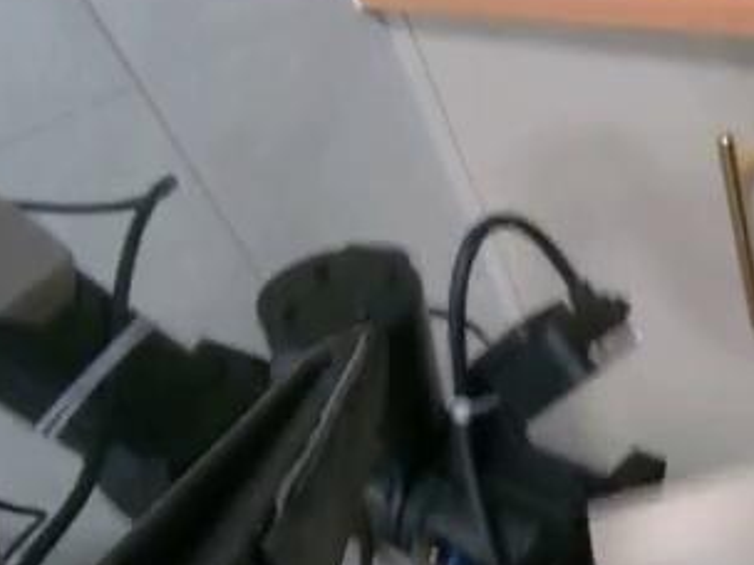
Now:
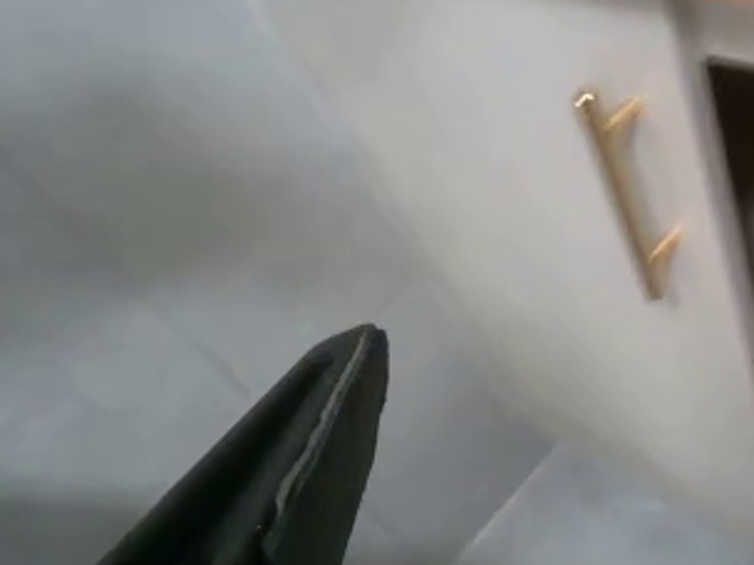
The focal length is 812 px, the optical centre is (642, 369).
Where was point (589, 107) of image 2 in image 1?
[730, 147]
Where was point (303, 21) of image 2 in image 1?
[463, 95]
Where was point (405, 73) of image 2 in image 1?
[549, 137]
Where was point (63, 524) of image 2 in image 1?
hidden
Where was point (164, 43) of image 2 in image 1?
[342, 109]
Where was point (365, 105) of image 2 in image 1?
[503, 169]
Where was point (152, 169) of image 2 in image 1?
[314, 213]
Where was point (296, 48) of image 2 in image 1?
[449, 120]
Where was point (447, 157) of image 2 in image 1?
[572, 214]
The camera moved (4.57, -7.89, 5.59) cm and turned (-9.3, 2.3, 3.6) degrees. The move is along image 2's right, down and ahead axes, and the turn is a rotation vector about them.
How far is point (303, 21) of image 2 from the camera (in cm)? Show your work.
In image 1: (463, 95)
Lens distortion: small
Corrected for the turn = (463, 95) rotated by (9.3, -2.3, -3.6) degrees = (392, -51)
Disparity in x = 392 - 303 = 89 px
Pixels from centre = 392 - 642 = -250 px
Depth = (focal length · move right - pixels from centre · move ahead) / disparity = (812 · 4.57 - (-250) · 5.59) / 89 = (3710.84 - (-1397.5)) / 89 = 5108.34 / 89 = 57.4 cm
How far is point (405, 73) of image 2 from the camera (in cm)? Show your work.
In image 1: (549, 137)
Lens distortion: small
Corrected for the turn = (549, 137) rotated by (9.3, -2.3, -3.6) degrees = (489, -8)
Disparity in x = 489 - 405 = 84 px
Pixels from centre = 489 - 642 = -153 px
Depth = (focal length · move right - pixels from centre · move ahead) / disparity = (812 · 4.57 - (-153) · 5.59) / 84 = (3710.84 - (-855.27)) / 84 = 4566.11 / 84 = 54.4 cm
